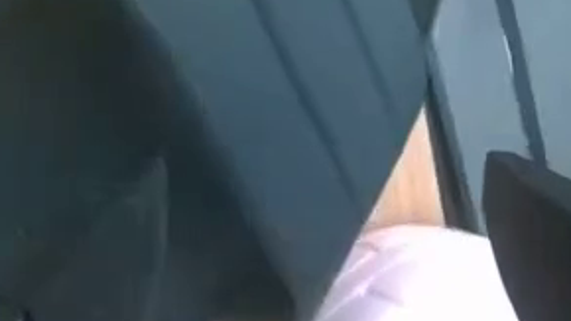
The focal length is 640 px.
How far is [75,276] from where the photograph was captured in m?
0.069

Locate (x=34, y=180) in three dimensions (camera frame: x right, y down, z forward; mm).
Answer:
(-54, 4, 135)

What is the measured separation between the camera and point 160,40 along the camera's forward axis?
0.117m

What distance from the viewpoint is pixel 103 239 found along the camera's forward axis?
0.251ft

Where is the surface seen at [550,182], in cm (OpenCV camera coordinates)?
(3.9, 0.3, 9.6)

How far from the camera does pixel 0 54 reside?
0.130 meters

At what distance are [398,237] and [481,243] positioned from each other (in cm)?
2.9

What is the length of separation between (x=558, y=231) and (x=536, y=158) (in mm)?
1897

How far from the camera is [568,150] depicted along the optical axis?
1959 millimetres

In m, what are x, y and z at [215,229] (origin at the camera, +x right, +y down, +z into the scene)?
(-0.016, 0.015, 0.142)

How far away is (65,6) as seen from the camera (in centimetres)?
12.1

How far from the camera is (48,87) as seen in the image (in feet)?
0.435

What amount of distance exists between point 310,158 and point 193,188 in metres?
0.026

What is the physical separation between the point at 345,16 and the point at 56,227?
0.286 ft

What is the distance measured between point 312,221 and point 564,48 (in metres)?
1.932

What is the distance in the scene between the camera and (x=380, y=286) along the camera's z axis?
0.609ft

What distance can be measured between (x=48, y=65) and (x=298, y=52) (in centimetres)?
5.3

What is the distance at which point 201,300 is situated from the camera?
0.161 meters
